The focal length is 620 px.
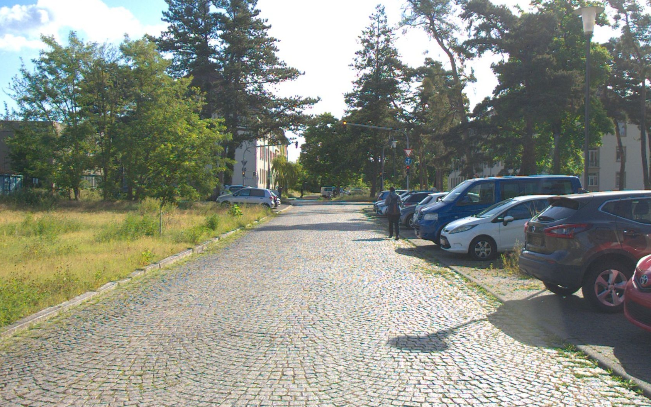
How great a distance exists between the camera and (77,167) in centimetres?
3672

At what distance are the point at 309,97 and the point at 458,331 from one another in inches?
2229

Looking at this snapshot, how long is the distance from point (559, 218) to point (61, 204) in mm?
32581

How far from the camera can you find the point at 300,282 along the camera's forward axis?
10.3 metres

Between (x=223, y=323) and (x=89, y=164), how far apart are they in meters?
31.9

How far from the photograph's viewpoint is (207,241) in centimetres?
1794

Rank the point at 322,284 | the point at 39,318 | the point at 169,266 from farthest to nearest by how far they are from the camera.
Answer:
the point at 169,266 → the point at 322,284 → the point at 39,318

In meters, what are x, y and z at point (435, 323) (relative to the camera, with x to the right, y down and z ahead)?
(1.28, 1.33, 7.24)

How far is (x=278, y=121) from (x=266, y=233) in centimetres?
3569

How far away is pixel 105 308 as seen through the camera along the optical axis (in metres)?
8.47

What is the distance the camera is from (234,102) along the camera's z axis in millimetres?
57541

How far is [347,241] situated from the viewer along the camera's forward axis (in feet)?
61.2

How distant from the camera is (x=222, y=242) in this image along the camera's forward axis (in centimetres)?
1917

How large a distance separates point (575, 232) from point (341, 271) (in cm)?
473

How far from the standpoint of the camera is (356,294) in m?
9.20

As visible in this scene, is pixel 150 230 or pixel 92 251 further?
pixel 150 230

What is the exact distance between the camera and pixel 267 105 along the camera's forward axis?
192ft

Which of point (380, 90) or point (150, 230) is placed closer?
point (150, 230)

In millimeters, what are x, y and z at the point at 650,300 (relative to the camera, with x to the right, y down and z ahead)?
(3364, 955, 6352)

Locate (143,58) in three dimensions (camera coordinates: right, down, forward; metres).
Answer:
(-11.13, -8.44, 38.42)

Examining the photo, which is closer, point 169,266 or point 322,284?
point 322,284

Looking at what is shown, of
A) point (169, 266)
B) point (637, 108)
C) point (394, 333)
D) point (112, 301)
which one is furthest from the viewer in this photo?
point (637, 108)

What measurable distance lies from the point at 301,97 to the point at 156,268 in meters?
50.4
